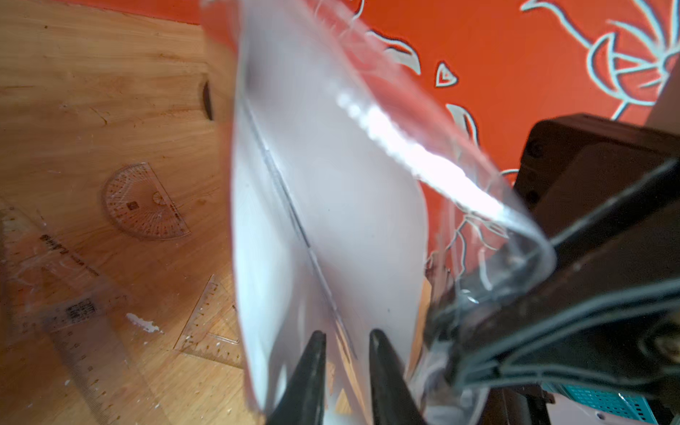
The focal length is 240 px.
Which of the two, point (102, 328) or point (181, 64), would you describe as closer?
point (102, 328)

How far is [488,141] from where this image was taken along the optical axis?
42.8 centimetres

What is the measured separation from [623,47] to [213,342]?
0.60 metres

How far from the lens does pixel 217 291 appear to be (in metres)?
0.27

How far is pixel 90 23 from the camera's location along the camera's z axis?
1.134 ft

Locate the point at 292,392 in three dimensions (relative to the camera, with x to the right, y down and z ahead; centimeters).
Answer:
(-1.3, 4.5, 6.7)

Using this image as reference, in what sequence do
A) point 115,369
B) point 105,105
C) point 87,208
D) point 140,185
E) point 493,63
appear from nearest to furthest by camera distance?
point 115,369, point 87,208, point 140,185, point 105,105, point 493,63

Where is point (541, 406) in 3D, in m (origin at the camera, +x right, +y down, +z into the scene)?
(0.204, 0.183, 0.245)

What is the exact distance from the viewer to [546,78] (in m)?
0.36

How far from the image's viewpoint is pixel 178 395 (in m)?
0.21

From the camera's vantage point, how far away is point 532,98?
0.38 m

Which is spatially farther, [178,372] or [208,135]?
[208,135]

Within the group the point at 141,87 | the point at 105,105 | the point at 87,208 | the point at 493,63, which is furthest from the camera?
the point at 493,63

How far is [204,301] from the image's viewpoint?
0.839 ft

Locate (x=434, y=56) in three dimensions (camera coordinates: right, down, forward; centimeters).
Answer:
(16.6, -25.8, 41.5)

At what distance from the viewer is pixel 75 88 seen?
0.945ft

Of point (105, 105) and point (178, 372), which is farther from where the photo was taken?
point (105, 105)

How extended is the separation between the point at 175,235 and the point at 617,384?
330 mm

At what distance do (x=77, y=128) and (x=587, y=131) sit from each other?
1.386 feet

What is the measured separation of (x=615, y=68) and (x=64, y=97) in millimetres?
698

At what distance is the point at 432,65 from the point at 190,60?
0.43 metres

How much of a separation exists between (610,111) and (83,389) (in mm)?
656

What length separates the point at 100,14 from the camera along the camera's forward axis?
1.192ft
